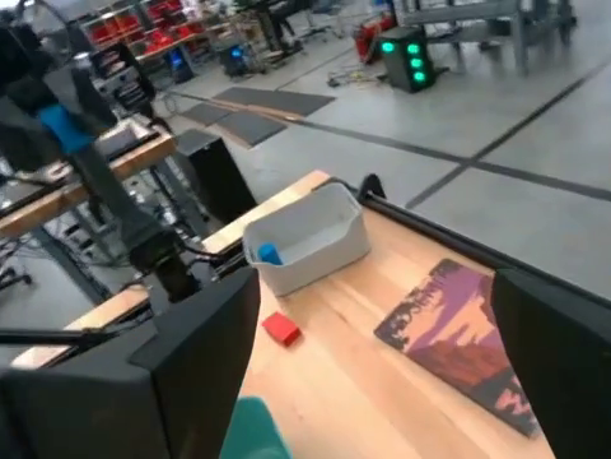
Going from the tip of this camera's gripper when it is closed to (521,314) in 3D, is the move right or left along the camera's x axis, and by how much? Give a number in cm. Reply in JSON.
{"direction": "right", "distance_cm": 3.0}

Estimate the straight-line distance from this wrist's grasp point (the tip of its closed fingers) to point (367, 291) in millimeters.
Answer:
504

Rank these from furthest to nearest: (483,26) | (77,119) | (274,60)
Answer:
(274,60) > (483,26) > (77,119)

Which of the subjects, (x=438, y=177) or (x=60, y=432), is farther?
(x=438, y=177)

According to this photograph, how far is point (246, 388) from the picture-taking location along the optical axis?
1.783 feet

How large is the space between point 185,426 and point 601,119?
2.73 meters

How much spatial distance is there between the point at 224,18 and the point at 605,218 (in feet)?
16.68

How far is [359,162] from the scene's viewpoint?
8.997 ft

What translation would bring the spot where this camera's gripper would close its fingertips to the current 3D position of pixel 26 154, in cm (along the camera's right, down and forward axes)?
(-27.5, -8.6, 28.4)

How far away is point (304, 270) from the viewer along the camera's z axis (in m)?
0.65

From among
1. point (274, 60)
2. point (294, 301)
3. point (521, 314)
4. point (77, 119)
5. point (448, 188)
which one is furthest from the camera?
point (274, 60)

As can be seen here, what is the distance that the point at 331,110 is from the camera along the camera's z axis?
376.8 cm

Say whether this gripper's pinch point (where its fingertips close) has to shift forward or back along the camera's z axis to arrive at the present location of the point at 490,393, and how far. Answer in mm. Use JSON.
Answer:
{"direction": "forward", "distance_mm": 302}

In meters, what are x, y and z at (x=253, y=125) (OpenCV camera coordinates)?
(-0.498, -1.021, 4.059)

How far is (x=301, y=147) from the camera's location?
3.32 metres

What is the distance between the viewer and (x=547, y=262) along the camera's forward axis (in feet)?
4.96

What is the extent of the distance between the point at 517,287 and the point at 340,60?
5362 millimetres

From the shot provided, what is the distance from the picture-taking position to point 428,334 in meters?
0.49

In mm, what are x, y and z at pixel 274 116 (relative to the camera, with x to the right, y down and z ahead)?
(-300, -1117, 4074)

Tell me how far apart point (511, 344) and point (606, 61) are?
3.49m

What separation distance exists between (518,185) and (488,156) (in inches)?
14.51

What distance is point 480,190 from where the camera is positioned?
2.02m

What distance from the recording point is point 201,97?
5390 mm

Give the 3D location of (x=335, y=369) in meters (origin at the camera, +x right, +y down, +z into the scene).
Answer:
(0.039, 0.175, 0.514)

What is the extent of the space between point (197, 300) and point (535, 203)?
2.03m

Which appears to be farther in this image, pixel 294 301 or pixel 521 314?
pixel 294 301

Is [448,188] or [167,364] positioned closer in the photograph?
[167,364]
